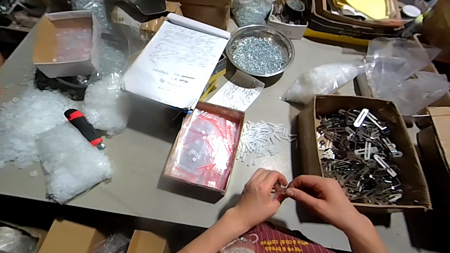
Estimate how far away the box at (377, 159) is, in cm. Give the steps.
Endpoints: (300, 157), (418, 158)
Real size ≈ 35.2 cm
Size in the image = √((418 − 300)² + (158 − 157)²) = 118 px
Focal length ≈ 200 px
Distance from the camera = focal length × real size / size in the image = 200 × 35.2 / 118 = 59.7 cm
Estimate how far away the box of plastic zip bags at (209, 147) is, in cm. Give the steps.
Endpoints: (218, 105), (194, 185)
Real size ≈ 25.8 cm
Size in the image = √((218 − 194)² + (185 − 105)²) = 84 px
Distance from the camera = focal length × real size / size in the image = 200 × 25.8 / 84 = 61.4 cm
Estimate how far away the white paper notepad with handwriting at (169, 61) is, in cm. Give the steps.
Endpoints: (194, 21), (154, 100)
Real size ≈ 26.2 cm
Size in the image = √((194 − 154)² + (100 − 21)²) = 89 px
Distance from the camera = focal length × real size / size in the image = 200 × 26.2 / 89 = 58.9 cm
